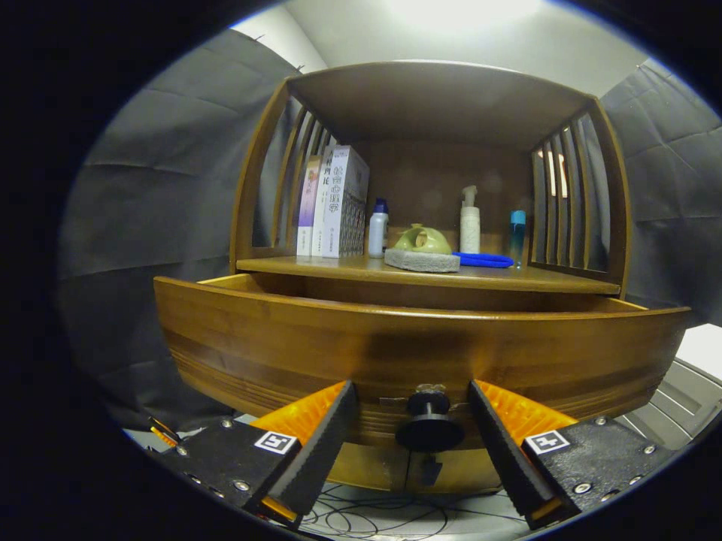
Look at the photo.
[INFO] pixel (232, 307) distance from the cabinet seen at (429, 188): 0.560 m
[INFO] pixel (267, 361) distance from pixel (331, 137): 0.599 m
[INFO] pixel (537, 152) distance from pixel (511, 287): 0.513 m
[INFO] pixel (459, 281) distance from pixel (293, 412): 0.213 m
